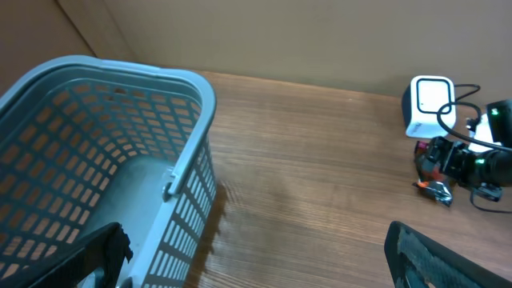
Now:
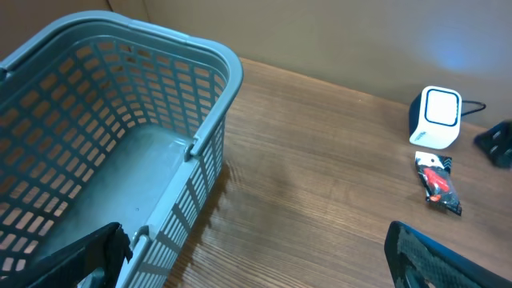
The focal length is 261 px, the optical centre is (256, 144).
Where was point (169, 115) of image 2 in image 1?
[157, 145]
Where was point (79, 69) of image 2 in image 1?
[58, 115]
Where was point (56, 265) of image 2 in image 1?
on the gripper
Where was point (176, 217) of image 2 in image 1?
[168, 254]
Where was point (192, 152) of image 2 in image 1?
[170, 191]
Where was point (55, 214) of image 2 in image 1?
hidden
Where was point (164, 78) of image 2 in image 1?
[144, 111]
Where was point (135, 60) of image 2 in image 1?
[113, 98]
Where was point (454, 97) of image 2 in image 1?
[445, 83]
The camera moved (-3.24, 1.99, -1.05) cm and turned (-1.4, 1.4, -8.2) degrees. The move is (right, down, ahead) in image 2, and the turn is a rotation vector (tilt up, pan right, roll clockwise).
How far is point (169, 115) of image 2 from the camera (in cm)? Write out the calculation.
Same point in image 1: (157, 145)
Lens distortion: small
With the camera's turn undone = (157, 145) rotated by (1.4, -1.4, 8.2) degrees = (151, 124)
Disparity in x = 151 - 169 = -18 px
Pixels from centre = 151 - 256 = -105 px
Depth = (focal length × move right - pixels from centre × move ahead) / disparity = (261 × (-3.24) - (-105) × (-1.05)) / (-18) = (-845.64 - 110.25) / (-18) = -955.89 / (-18) = 53.1 cm
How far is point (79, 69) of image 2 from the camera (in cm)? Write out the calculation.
Same point in image 1: (58, 115)
Lens distortion: small
With the camera's turn undone = (58, 115) rotated by (1.4, -1.4, 8.2) degrees = (54, 79)
Disparity in x = 54 - 79 = -25 px
Pixels from centre = 54 - 256 = -202 px
Depth = (focal length × move right - pixels from centre × move ahead) / disparity = (261 × (-3.24) - (-202) × (-1.05)) / (-25) = (-845.64 - 212.1) / (-25) = -1057.74 / (-25) = 42.3 cm
